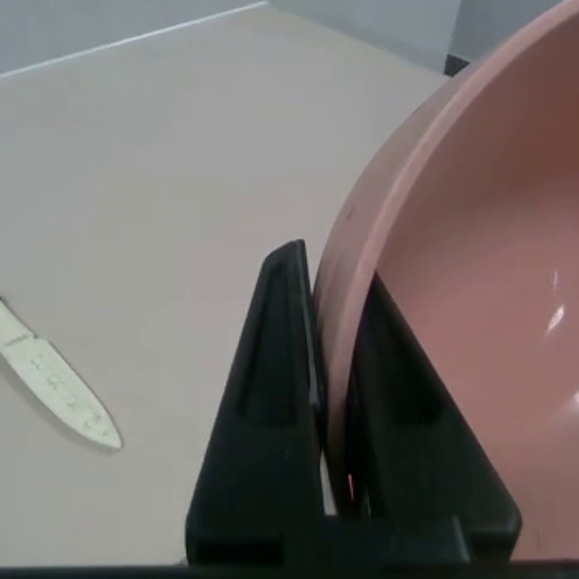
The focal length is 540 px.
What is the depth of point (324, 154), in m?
0.584
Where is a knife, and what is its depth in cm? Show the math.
Pixel: (33, 363)
Opposite edges: (15, 373), (48, 343)
Size in pixels = √((48 - 15)² + (373 - 343)²) = 45 px
True size ≈ 2.7 cm
Depth = focal length × true size / size in pixels = 540 × 2.7 / 45 = 32.4 cm
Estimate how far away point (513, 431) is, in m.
0.146
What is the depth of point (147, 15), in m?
0.740
